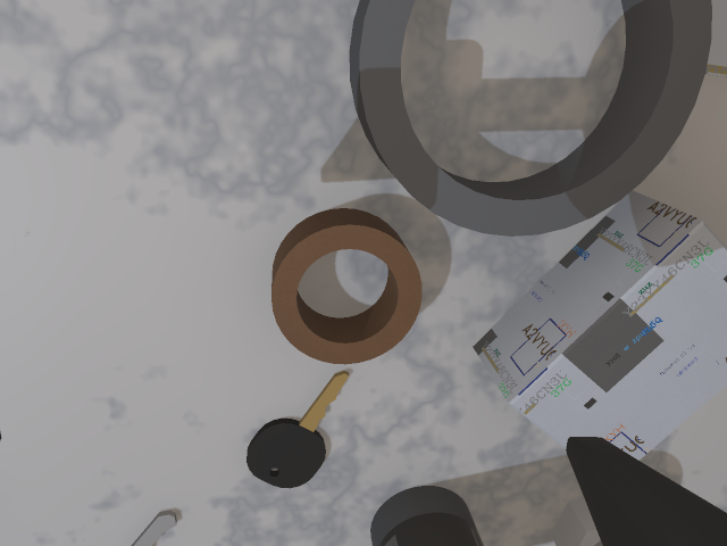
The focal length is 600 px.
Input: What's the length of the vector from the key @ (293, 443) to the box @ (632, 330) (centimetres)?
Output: I get 12.3 centimetres.
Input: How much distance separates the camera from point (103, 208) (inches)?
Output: The camera is 7.3 inches from point (103, 208).
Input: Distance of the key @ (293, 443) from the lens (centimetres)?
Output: It's roughly 22.3 centimetres from the lens.
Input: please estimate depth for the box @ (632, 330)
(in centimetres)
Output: Somewhere near 18.3 centimetres.
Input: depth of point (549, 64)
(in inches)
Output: Looks like 7.4 inches.
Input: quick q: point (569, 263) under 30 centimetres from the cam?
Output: yep
